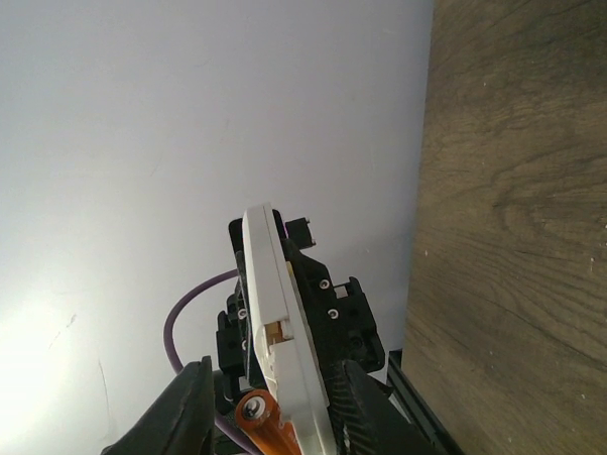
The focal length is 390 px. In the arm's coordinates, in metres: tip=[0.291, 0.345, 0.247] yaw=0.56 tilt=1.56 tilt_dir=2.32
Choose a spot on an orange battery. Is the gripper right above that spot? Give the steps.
Orange battery: at (271, 434)
Where the gripper would land: (288, 384)
Gap right in the picture: about -0.009 m
Gap up in the picture: about -0.007 m
Picture right, in the arm's axes = (cos(yaw), sin(yaw)) = (cos(0.56), sin(0.56)) = (0.847, 0.531)
Picture up, in the arm's axes = (-sin(yaw), cos(yaw)) = (-0.531, 0.847)
Move = gap right * picture right + gap up * picture up = -0.009 * (0.847, 0.531) + (-0.007) * (-0.531, 0.847) = (-0.004, -0.011) m
Goal = tip + move = (0.291, 0.345) + (-0.004, -0.011) = (0.287, 0.334) m
Length of the move = sqrt((-0.004)^2 + (-0.011)^2) = 0.012 m
Lined up (within 0.02 m)? 0.012 < 0.02, so yes
